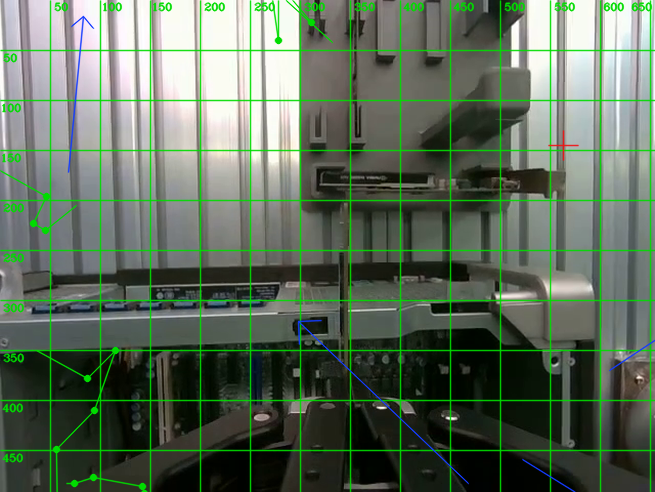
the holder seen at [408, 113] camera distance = 384 millimetres
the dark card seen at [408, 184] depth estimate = 314 millimetres
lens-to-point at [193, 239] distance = 385 millimetres
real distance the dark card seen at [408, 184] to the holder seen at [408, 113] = 107 millimetres
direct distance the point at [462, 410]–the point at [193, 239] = 328 millimetres
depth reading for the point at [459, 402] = 386 millimetres
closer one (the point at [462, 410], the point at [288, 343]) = the point at [462, 410]
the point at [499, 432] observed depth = 93 millimetres
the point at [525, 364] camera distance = 284 millimetres
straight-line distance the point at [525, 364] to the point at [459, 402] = 121 millimetres
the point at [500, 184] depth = 322 millimetres
